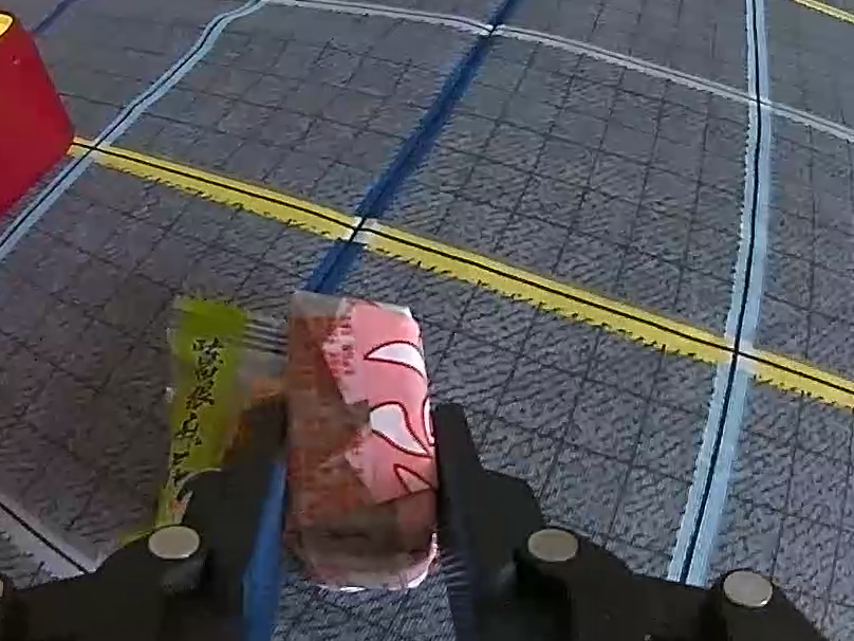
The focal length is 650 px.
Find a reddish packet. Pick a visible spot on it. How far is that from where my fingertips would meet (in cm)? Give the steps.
Where the fingertips would meet: pixel (364, 426), depth ~ 12.9 cm
Reddish packet: pixel (363, 458), depth ~ 10.2 cm
Forward = object depth - fingertip depth = 10.2 - 12.9 = -2.7 cm
Right of the fingertips ~ -0.1 cm
Down from the fingertips ~ -0.2 cm
Distance = sqrt(forward**2 + right**2 + down**2) = sqrt((-2.7)**2 + (-0.1)**2 + (-0.2)**2) = 2.7 cm
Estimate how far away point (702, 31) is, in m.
0.227
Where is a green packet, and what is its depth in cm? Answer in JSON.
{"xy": [227, 353], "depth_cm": 13.7}
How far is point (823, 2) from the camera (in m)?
0.244
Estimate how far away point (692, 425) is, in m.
0.128
